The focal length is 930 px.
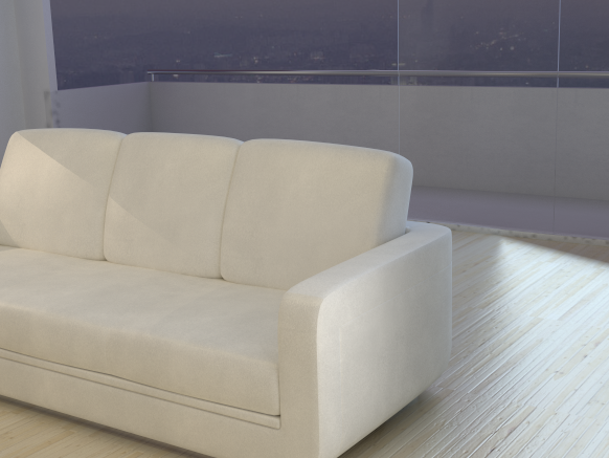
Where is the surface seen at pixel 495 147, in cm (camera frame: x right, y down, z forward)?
(111, -48, 539)

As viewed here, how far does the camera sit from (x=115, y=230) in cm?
353

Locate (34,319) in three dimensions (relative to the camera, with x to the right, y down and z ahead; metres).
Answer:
(-0.87, 0.29, 3.01)

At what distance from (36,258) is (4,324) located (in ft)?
1.89

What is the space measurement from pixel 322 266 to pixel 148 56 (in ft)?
26.7

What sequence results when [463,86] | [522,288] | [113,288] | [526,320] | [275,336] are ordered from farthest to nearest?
[463,86], [522,288], [526,320], [113,288], [275,336]

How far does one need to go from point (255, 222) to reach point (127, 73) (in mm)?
7948

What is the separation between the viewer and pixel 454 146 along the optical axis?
218 inches

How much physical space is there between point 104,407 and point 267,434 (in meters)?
0.63

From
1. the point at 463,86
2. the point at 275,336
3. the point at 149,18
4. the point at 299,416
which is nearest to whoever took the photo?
the point at 299,416

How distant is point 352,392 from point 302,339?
26 cm

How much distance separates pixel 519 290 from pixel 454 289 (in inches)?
11.8

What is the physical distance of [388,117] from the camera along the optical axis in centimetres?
699

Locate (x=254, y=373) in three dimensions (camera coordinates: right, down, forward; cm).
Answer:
(-14, 39, 253)

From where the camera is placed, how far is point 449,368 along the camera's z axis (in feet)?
11.2

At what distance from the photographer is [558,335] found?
3.70 metres

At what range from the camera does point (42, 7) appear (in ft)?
23.6

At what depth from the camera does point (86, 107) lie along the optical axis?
767 cm

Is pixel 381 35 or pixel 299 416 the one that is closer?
pixel 299 416

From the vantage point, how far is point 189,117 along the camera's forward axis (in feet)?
26.5

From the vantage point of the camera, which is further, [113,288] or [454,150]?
[454,150]

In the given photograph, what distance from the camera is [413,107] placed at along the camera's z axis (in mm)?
5632

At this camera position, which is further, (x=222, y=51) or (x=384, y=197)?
(x=222, y=51)
